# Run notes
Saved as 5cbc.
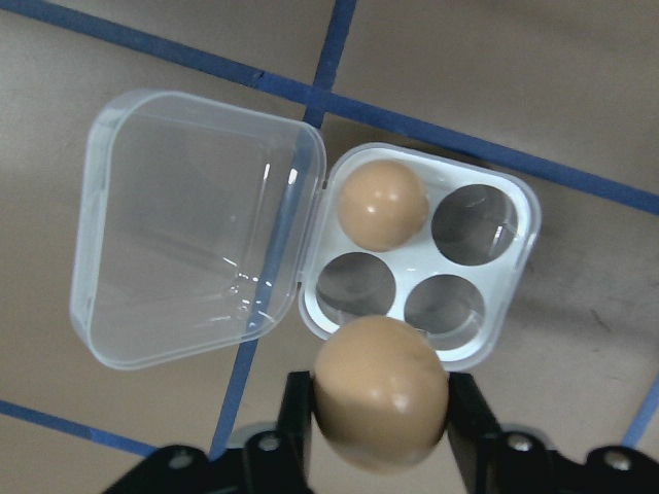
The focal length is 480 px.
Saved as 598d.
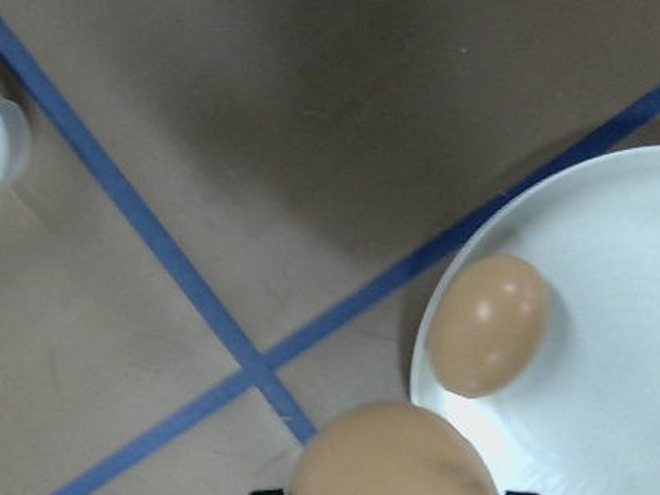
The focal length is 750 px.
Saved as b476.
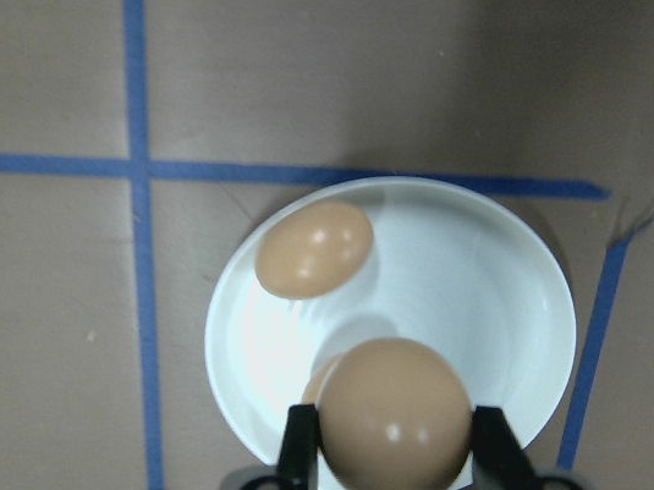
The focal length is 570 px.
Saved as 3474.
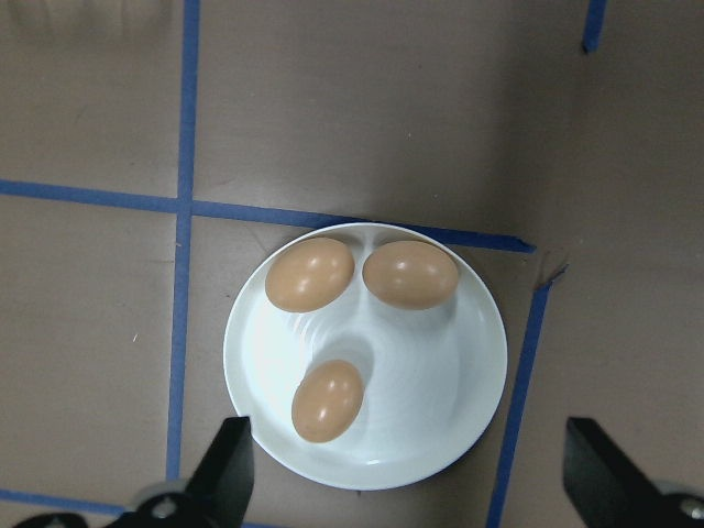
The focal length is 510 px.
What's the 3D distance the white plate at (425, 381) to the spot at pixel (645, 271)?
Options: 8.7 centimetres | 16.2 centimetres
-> 16.2 centimetres
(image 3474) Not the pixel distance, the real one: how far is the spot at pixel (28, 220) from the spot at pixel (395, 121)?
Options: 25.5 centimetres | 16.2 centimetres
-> 25.5 centimetres
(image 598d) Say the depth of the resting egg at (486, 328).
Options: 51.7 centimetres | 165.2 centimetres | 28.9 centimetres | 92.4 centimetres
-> 28.9 centimetres
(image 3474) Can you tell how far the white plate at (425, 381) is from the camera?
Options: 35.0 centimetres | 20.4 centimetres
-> 35.0 centimetres
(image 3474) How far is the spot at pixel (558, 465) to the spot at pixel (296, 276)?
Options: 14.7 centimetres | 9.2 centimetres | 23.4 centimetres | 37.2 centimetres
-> 23.4 centimetres
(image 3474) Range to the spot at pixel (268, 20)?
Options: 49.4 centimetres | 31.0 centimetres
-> 31.0 centimetres
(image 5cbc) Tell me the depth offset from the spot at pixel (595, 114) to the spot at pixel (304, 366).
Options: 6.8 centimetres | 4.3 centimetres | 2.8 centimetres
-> 4.3 centimetres
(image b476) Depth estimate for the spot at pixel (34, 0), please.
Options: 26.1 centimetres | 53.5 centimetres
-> 26.1 centimetres
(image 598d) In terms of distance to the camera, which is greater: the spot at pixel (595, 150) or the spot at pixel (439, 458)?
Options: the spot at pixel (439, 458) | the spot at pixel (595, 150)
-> the spot at pixel (595, 150)
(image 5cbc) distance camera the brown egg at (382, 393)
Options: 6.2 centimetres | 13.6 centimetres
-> 13.6 centimetres
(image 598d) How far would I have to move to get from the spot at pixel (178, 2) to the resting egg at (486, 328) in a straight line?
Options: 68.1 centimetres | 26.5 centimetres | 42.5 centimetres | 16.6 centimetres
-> 16.6 centimetres
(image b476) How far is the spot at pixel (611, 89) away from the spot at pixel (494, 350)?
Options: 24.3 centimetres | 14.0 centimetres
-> 14.0 centimetres
